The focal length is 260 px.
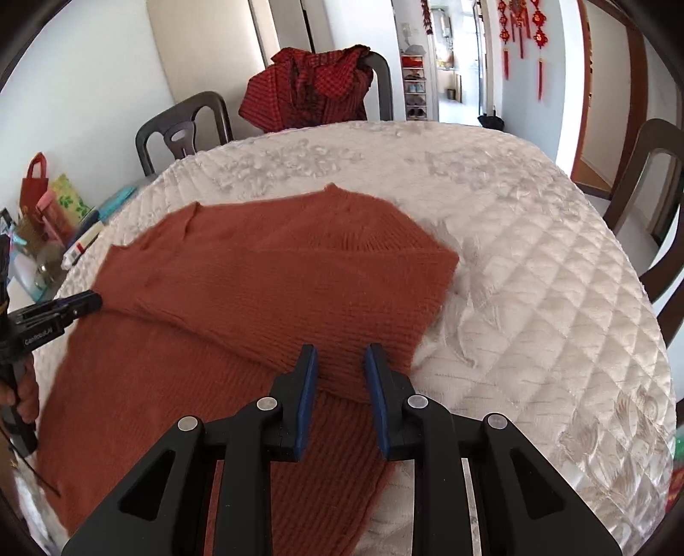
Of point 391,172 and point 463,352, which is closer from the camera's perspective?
point 463,352

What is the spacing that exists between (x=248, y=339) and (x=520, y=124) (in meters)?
2.71

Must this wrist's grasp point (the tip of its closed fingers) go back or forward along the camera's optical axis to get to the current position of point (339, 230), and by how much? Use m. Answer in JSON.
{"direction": "forward", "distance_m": 0.068}

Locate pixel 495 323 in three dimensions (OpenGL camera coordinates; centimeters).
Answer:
(9.3, -2.1, -13.8)

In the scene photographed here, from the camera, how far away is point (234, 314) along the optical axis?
0.508ft

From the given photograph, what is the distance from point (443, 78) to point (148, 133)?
3973 mm

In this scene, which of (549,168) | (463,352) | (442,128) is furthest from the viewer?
(442,128)

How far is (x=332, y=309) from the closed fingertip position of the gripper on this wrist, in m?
0.03

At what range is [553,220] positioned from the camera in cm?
18.7

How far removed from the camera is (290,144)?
1.371 feet

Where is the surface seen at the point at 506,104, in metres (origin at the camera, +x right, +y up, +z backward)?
(1.639, 1.807, -1.733)

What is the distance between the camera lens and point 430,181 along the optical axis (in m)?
0.26

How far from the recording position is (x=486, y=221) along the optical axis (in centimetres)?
19.9

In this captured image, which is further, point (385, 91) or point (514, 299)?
point (385, 91)

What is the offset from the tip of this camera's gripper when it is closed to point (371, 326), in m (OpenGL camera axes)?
(0.015, 0.017, -0.001)

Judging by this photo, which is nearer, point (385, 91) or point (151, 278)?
point (151, 278)

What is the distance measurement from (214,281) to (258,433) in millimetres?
142

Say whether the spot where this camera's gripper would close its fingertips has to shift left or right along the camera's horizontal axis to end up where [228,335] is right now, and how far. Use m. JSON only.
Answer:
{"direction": "left", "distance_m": 0.067}

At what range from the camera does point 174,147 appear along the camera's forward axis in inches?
27.64

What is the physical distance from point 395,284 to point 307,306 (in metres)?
0.05

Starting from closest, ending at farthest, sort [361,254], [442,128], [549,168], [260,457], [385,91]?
1. [260,457]
2. [361,254]
3. [549,168]
4. [442,128]
5. [385,91]

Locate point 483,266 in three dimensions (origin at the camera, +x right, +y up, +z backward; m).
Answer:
(0.102, 0.016, -0.168)

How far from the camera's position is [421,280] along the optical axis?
150 mm

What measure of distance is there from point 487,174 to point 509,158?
0.09m

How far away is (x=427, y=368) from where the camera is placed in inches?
5.09

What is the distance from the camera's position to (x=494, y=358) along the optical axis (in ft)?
0.41

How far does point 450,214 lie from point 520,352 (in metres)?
0.14
